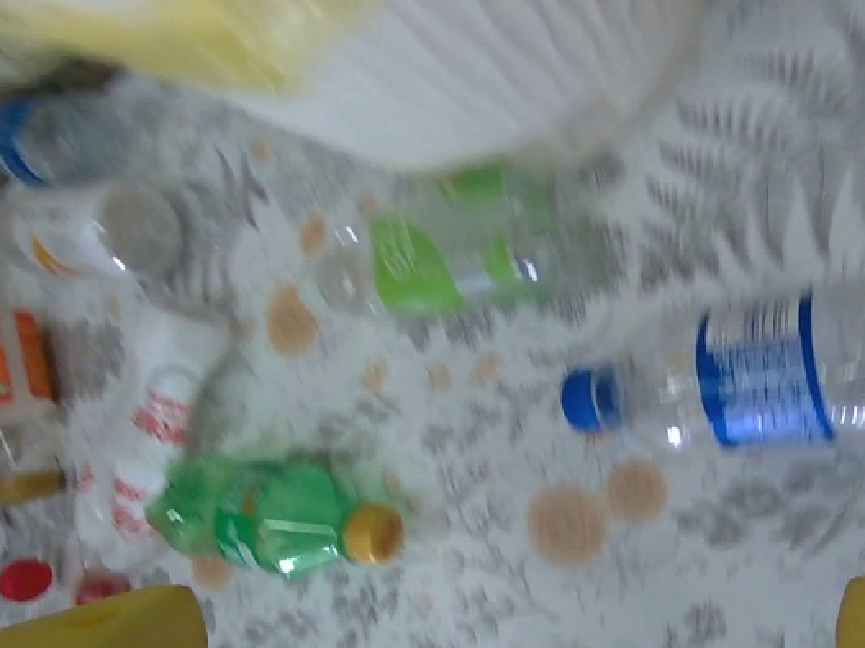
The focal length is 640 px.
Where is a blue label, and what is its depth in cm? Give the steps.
Position in the image: (756, 357)
Opposite edges: (748, 307), (771, 442)
Size in pixels = sqrt((771 - 748)**2 + (442 - 307)**2) = 137 px
Real size ~ 5.0 cm
Depth = focal length * real size / size in pixels = 640 * 5.0 / 137 = 23.4 cm
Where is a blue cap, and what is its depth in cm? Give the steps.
Position in the image: (587, 393)
Opposite edges: (586, 369), (593, 431)
Size in pixels = sqrt((593 - 586)**2 + (431 - 369)**2) = 62 px
Real size ~ 2.8 cm
Depth = focal length * real size / size in pixels = 640 * 2.8 / 62 = 28.9 cm
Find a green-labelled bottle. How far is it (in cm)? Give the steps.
Position in the image: (282, 517)
Opposite edges: (273, 571), (277, 461)
Size in pixels = sqrt((277 - 273)**2 + (571 - 461)**2) = 110 px
Real size ~ 5.7 cm
Depth = focal length * real size / size in pixels = 640 * 5.7 / 110 = 33.2 cm
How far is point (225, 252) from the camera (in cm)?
44.1
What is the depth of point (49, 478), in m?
0.495
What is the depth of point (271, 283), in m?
0.419
